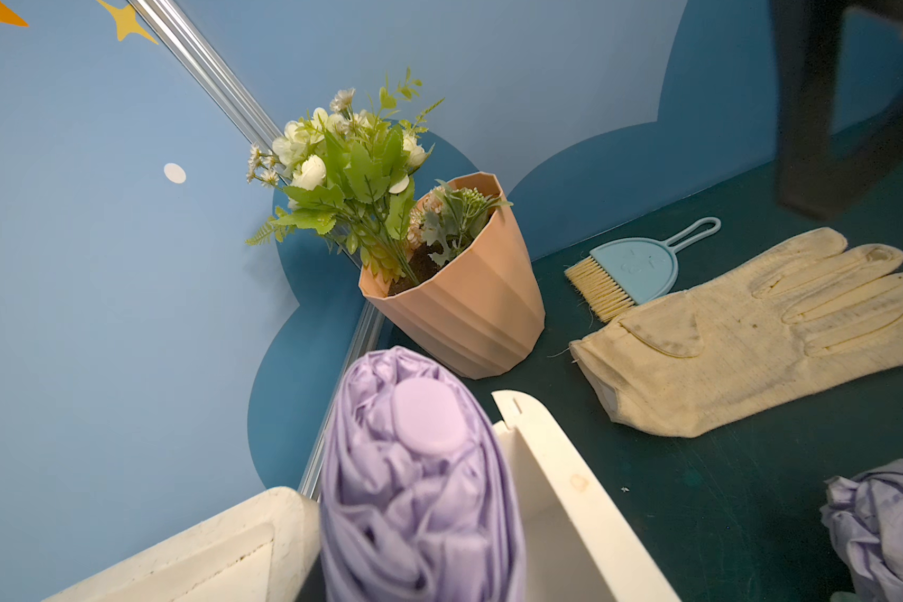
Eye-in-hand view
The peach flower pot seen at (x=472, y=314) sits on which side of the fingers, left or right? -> From what I can see, right.
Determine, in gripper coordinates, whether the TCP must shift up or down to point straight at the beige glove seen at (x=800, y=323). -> You'd move down.
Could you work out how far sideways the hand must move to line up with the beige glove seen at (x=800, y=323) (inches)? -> 13.0 inches right, more or less.
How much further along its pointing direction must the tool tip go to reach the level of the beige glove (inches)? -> Approximately 7.8 inches.
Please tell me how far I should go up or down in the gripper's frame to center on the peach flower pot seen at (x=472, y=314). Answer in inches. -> Move 3.2 inches down.
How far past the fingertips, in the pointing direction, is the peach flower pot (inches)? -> Roughly 10.4 inches ahead of the tips.
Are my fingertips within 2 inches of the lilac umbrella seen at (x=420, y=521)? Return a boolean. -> True
